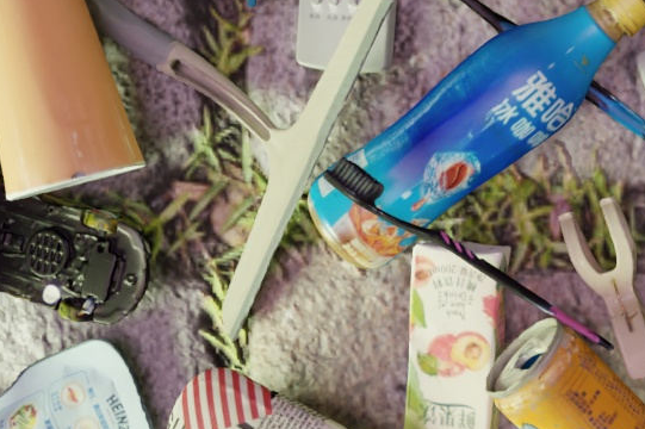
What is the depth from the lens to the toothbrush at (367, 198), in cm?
59.4
